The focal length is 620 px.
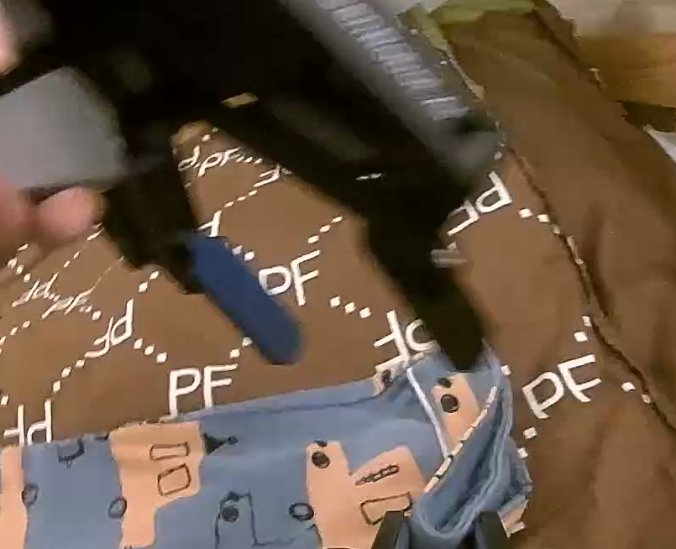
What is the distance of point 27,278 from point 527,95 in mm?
380

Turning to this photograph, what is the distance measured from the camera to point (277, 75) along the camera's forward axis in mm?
119

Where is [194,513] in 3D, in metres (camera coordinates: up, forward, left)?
(-0.091, 0.231, 0.059)

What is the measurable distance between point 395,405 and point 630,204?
0.16 m

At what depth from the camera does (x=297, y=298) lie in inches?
12.21

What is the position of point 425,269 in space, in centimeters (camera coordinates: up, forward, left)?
(0.1, 14.5, -2.0)

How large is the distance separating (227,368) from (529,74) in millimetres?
255

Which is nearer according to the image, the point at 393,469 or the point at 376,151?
the point at 376,151

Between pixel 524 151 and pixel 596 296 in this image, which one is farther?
pixel 524 151

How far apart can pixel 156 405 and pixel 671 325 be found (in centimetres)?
23.3

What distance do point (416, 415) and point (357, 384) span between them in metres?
0.04

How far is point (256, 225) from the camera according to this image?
0.35 metres

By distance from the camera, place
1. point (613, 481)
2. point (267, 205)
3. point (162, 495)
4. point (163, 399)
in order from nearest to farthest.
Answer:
point (613, 481) → point (162, 495) → point (163, 399) → point (267, 205)

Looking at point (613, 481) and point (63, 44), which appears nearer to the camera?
point (63, 44)

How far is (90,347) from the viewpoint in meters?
0.33

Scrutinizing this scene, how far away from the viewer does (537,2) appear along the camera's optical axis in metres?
0.43

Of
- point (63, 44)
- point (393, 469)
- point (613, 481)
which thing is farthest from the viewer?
point (393, 469)

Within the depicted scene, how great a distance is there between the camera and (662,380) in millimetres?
213

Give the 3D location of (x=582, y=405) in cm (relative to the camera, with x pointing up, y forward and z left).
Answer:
(-4.8, 21.7, -9.0)

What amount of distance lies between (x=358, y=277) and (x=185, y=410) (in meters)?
0.10

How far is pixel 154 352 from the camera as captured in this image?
306mm

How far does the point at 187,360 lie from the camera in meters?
0.30

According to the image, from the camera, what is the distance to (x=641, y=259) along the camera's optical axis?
267 mm
